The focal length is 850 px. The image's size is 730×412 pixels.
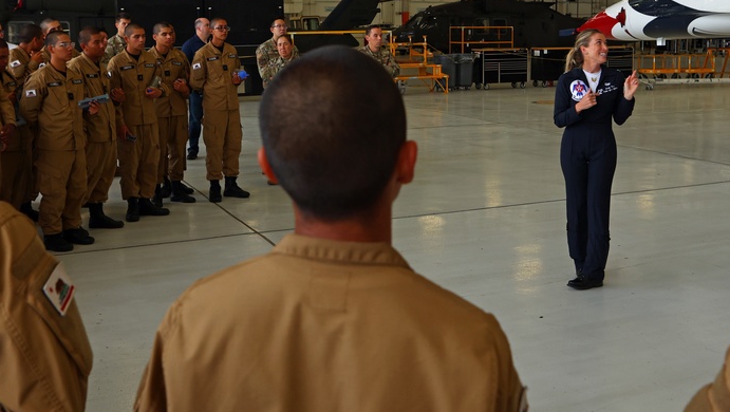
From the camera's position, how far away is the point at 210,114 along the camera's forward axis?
316 inches

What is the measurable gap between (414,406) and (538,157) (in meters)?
9.45

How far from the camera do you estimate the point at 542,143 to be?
11654mm

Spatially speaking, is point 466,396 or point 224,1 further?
point 224,1

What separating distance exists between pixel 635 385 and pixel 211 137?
203 inches

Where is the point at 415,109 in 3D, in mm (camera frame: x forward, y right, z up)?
(16708, 1003, 1909)

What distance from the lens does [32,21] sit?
16.6 metres

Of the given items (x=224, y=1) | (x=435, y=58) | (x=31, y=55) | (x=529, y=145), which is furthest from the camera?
(x=435, y=58)

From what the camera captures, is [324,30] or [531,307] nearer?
[531,307]

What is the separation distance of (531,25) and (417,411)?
23.3m

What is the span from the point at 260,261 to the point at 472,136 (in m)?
11.3

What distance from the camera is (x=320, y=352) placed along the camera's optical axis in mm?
1214

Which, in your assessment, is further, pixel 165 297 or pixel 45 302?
pixel 165 297

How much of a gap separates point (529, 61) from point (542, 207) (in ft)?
54.8

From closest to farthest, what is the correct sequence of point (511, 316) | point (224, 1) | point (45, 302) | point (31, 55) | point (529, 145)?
point (45, 302) → point (511, 316) → point (31, 55) → point (529, 145) → point (224, 1)

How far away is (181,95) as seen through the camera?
7834mm

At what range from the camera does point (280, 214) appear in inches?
294

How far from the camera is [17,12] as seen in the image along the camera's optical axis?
16.3 metres

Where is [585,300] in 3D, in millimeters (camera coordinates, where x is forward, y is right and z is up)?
(4959, 1298, -556)

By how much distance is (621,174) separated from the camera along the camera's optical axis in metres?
9.05

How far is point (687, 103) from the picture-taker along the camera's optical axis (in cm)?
1721

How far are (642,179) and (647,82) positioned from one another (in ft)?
46.1

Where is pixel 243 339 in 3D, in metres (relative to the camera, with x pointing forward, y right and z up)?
(1.24, -0.17, -0.19)
